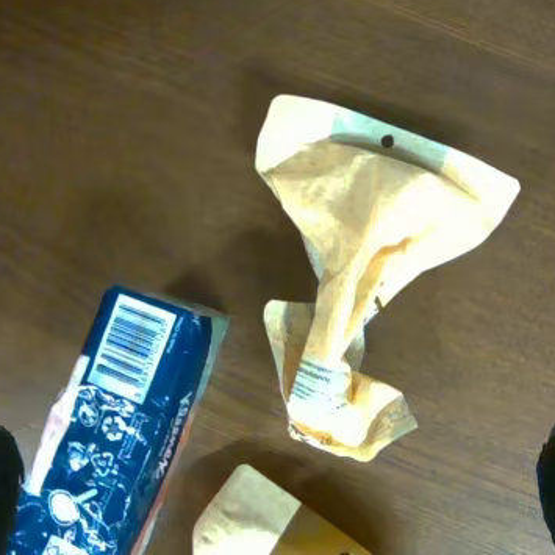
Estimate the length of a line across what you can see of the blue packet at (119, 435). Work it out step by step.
Physical size ≈ 6.4 cm
Edges: (52, 410), (174, 456)
Apparent size = √((174 − 52)² + (456 − 410)²) = 130 px
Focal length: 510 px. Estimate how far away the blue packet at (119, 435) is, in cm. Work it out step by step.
Depth = focal length × physical size ÷ apparent size = 510 × 6.4 ÷ 130 = 25.1 cm
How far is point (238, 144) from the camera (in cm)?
33.1
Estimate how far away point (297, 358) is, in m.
0.261
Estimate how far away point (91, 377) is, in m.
0.245
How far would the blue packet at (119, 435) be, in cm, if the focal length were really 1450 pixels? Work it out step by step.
Depth = focal length × physical size ÷ apparent size = 1450 × 6.4 ÷ 130 = 71.4 cm
